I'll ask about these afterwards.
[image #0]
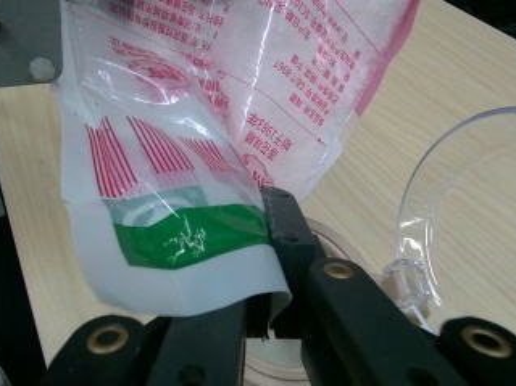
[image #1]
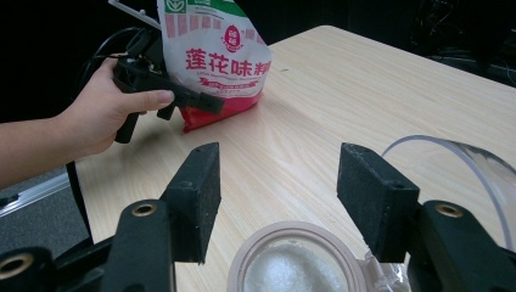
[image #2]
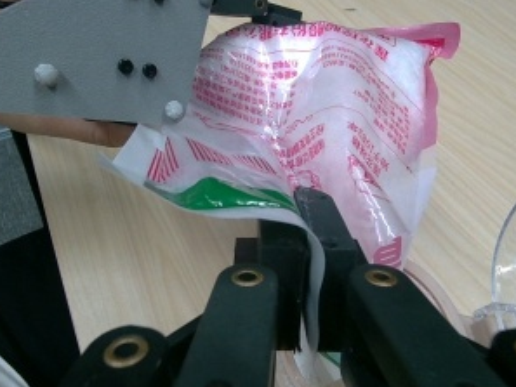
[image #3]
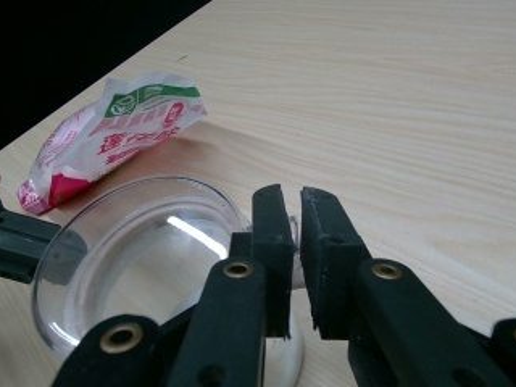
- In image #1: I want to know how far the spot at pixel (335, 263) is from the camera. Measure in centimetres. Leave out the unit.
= 16.1
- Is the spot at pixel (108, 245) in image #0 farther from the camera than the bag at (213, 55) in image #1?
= no
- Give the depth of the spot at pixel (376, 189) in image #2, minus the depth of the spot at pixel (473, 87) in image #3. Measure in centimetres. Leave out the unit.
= -14.9
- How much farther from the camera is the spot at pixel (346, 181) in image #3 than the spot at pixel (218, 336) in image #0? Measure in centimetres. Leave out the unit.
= 19.8
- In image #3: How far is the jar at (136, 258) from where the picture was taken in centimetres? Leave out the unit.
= 14.1
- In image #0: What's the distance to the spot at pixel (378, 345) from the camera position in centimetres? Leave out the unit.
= 5.8
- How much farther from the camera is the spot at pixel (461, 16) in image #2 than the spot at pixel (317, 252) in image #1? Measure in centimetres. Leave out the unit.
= 27.9
